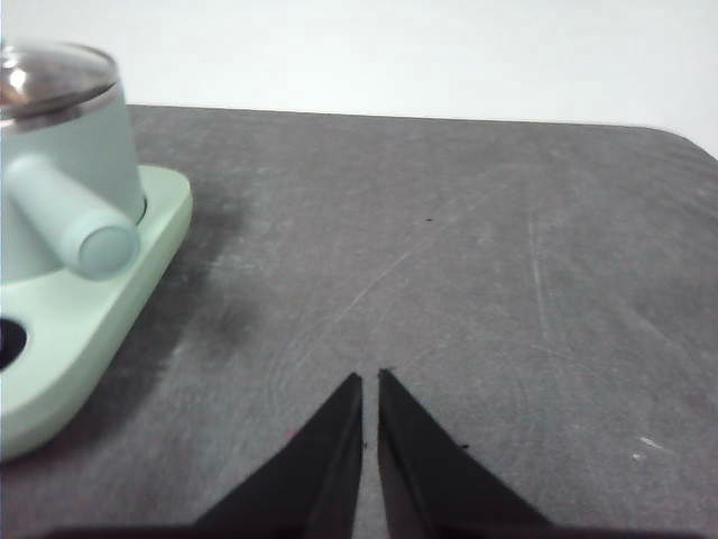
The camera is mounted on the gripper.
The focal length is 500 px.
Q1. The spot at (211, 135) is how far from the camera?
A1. 613 mm

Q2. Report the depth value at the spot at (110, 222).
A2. 208 mm

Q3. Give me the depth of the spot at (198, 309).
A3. 347 mm

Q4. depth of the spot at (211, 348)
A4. 317 mm

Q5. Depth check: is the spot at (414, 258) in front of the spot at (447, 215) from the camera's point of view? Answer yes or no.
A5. yes

